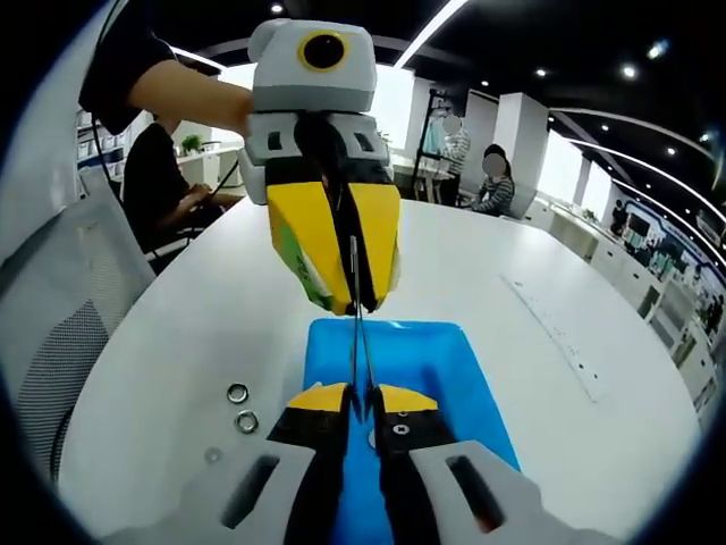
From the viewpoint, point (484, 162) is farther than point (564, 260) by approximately 51.4 inches.
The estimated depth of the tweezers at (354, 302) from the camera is 2.8 inches.
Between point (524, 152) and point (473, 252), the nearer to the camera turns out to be point (473, 252).
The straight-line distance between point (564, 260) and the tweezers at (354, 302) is 31.9 inches.
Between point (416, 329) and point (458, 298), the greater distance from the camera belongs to point (458, 298).
